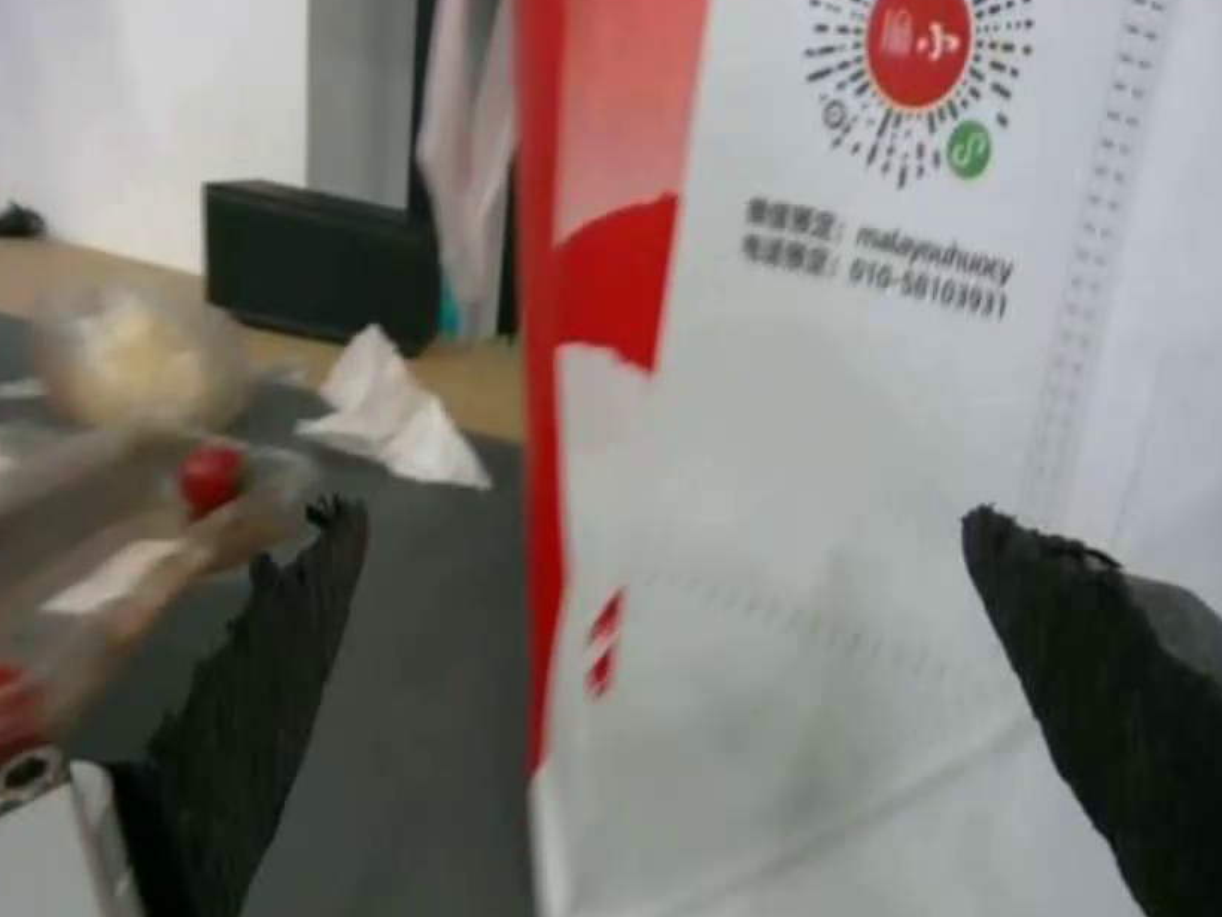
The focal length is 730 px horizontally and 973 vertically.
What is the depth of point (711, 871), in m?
0.19
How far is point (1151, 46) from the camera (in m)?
0.14
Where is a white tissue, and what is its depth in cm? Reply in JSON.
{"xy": [385, 419], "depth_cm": 47.2}
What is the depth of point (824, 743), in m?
0.18
